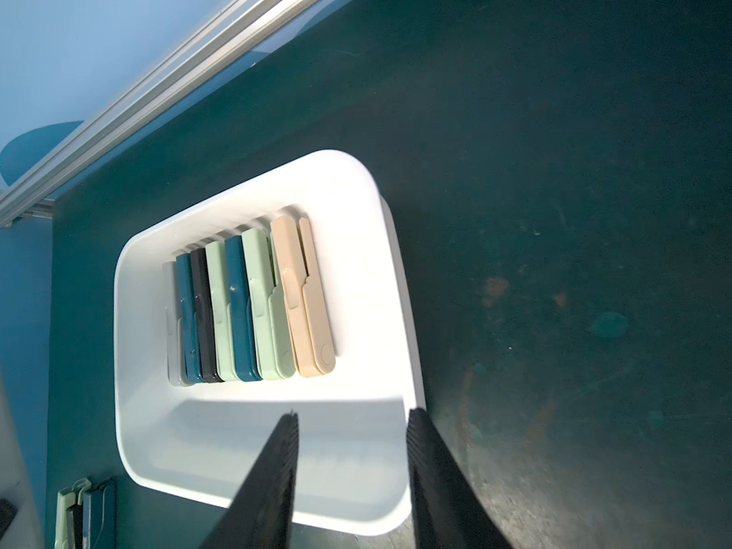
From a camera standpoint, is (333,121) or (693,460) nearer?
(693,460)

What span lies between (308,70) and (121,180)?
39.0 cm

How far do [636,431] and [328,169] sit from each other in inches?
10.28

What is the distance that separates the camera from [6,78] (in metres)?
0.32

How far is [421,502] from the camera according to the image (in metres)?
0.08

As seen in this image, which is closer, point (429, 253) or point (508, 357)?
point (508, 357)

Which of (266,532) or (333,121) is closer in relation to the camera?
(266,532)

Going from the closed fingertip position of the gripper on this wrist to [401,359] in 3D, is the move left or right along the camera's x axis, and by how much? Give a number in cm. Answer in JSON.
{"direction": "right", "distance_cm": 2.6}

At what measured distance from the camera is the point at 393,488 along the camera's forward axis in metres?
0.21

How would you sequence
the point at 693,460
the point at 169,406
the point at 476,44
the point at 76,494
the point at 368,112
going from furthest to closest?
the point at 76,494, the point at 169,406, the point at 368,112, the point at 476,44, the point at 693,460

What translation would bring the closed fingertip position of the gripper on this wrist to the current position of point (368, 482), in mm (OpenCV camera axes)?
(5, 93, 134)

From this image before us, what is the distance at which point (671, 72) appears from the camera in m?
0.21

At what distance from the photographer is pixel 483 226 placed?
250mm

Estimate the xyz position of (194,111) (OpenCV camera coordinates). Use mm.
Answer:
(-243, -214, 407)

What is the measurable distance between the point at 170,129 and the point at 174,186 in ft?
0.28

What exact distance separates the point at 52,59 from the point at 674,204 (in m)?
0.58

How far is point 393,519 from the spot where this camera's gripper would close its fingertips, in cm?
13.4

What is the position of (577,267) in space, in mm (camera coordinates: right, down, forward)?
(143, -5, 225)

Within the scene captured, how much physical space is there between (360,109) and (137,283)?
1.057ft

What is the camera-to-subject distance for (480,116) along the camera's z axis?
0.25 metres

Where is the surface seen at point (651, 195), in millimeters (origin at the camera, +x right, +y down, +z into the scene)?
(179, -47, 211)

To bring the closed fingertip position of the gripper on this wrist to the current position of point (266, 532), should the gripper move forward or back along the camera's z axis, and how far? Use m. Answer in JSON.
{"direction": "back", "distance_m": 0.024}

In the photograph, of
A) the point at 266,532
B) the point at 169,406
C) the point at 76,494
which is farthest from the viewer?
the point at 76,494

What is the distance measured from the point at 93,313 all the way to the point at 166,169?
28.6cm

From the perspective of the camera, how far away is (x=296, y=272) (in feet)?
0.92

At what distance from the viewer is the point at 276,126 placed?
343 millimetres

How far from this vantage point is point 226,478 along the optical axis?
0.27m
